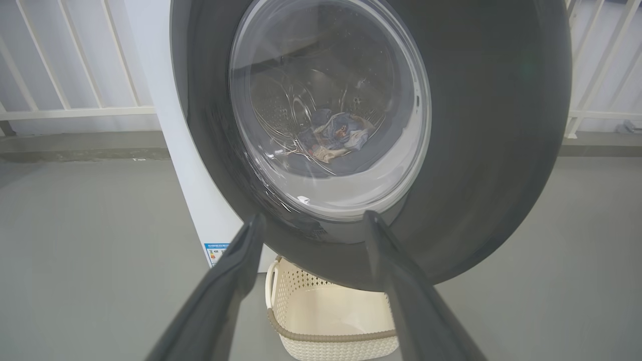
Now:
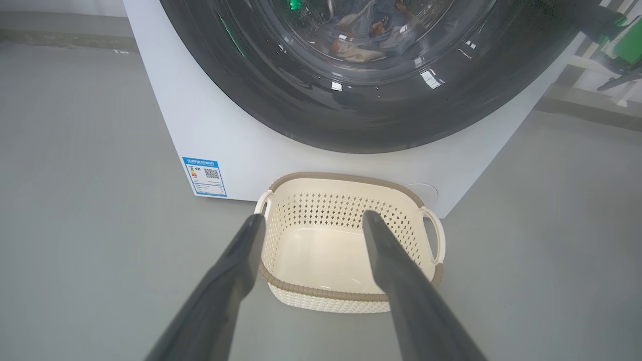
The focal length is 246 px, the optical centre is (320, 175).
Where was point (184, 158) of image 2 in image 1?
[206, 244]
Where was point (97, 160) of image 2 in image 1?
[127, 254]
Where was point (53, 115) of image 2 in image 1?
[84, 220]
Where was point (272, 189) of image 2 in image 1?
[277, 260]
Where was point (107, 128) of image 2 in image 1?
[133, 226]
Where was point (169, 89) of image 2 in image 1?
[200, 194]
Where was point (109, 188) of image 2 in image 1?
[139, 277]
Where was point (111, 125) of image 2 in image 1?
[136, 223]
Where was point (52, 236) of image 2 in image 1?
[93, 325]
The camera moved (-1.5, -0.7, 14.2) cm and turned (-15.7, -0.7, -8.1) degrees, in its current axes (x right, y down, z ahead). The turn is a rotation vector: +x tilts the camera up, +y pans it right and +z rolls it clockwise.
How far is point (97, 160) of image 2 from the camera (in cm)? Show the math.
Same point in image 1: (127, 254)
Lens distortion: too large to triangulate
Estimated depth ≈ 59.0 cm
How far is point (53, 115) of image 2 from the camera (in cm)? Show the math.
Same point in image 1: (84, 220)
Lens distortion: too large to triangulate
Estimated depth ≈ 68.7 cm
